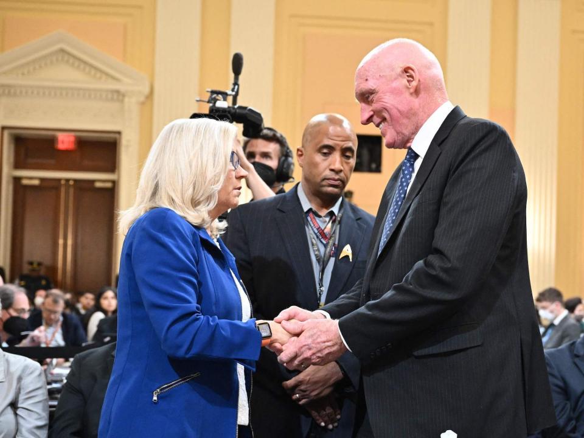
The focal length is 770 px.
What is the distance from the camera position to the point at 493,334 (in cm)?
213

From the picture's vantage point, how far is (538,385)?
2176 mm

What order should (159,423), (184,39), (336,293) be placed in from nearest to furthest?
(159,423) → (336,293) → (184,39)

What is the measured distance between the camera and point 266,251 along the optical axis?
3.24 metres

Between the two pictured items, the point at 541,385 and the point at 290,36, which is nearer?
the point at 541,385

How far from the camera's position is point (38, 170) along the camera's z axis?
39.9ft

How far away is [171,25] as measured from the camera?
11438 millimetres

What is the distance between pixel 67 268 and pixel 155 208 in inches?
417

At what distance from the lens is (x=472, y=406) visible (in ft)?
6.95

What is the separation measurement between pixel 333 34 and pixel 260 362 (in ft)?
30.7

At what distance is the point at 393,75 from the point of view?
2486 mm

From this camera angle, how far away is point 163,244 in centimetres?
215

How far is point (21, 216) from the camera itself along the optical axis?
12320 millimetres

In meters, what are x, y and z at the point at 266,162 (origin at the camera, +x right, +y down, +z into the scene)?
(-0.15, -0.33, 4.45)

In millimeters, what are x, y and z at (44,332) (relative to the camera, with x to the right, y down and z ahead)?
(-2147, 985, 6676)

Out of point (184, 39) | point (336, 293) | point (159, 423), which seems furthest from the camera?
point (184, 39)

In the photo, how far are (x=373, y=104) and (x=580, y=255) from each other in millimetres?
10525

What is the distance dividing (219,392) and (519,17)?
36.0ft

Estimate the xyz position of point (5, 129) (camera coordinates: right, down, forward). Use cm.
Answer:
(-431, -135, 1157)

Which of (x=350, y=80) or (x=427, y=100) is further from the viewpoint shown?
(x=350, y=80)

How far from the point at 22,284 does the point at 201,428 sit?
9685 mm

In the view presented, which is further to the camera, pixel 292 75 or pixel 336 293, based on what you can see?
pixel 292 75

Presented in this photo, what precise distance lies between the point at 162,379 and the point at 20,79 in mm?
10104
